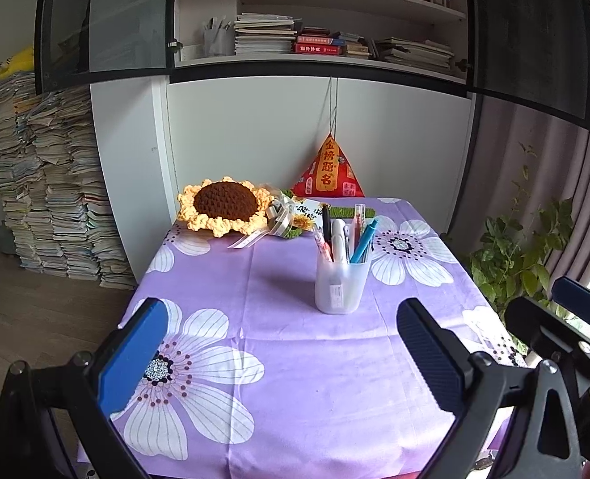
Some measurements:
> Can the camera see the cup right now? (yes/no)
Yes
